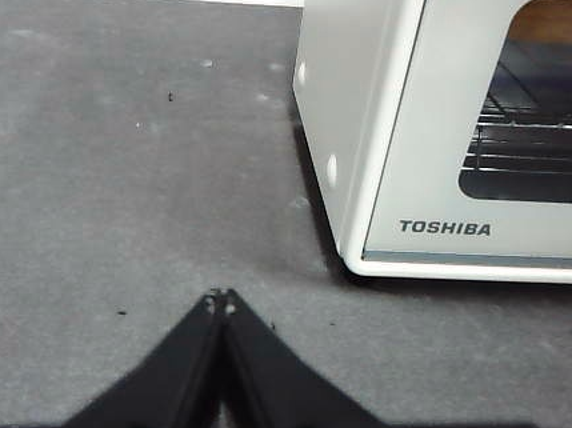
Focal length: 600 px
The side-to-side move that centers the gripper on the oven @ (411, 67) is 70 mm to the right.
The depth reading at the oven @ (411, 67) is 226 mm.
